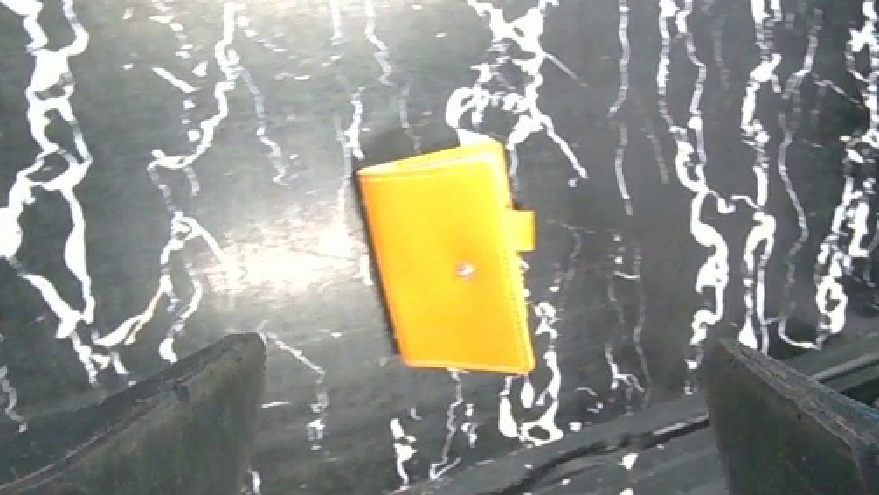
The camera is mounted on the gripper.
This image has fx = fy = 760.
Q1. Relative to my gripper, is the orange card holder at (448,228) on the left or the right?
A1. Going by the photo, left.

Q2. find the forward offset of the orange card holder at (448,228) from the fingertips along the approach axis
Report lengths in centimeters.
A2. Roughly 16.0 cm.

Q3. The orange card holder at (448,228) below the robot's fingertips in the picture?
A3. No.

